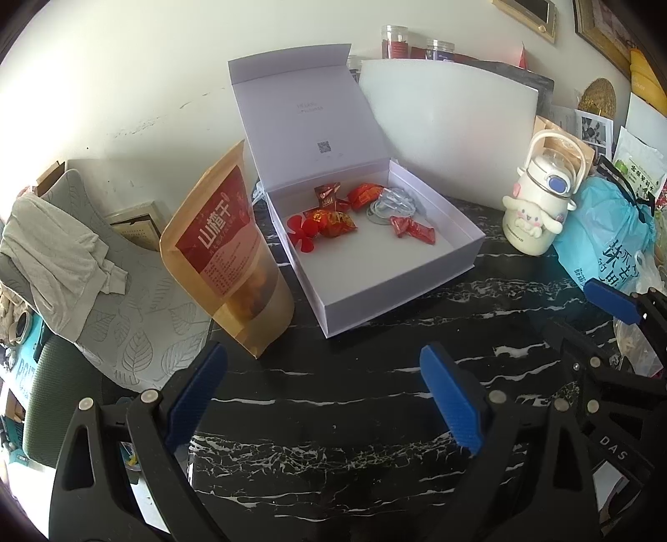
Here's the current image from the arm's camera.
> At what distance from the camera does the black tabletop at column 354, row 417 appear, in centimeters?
20.9 centimeters.
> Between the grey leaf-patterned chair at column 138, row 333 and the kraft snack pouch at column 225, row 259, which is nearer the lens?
The kraft snack pouch.
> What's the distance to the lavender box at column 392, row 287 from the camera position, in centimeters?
25.1 centimeters.
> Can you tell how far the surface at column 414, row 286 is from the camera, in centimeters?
27.1 centimeters.
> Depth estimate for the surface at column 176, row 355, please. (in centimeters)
54.6 centimeters.
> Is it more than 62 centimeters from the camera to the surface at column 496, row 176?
No.
